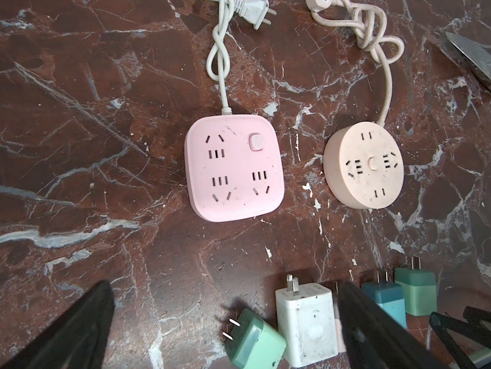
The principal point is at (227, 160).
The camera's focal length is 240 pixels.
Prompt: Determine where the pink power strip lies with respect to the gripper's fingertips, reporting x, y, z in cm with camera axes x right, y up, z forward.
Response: 0.6, 6.2, 14.1

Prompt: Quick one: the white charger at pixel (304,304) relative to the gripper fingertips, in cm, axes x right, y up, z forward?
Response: 7.7, -8.1, 13.8

